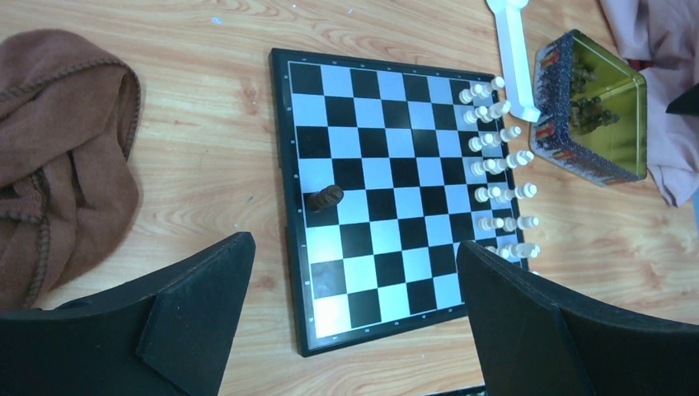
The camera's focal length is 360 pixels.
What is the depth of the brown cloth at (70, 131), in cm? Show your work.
Real size ≈ 17.7 cm
Edge pixels: (70, 33), (70, 280)
Apparent size = 280 - 33 = 247 px
Distance = focal length × real size / apparent size = 360 × 17.7 / 247 = 25.8 cm
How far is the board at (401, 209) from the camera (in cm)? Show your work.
Real size ≈ 27.7 cm
Edge pixels: (388, 62), (413, 328)
Apparent size = √((413 - 388)² + (328 - 62)²) = 267 px
Distance = focal length × real size / apparent size = 360 × 27.7 / 267 = 37.3 cm
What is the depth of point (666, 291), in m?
0.56
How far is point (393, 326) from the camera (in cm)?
33.7
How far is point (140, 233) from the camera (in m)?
0.28
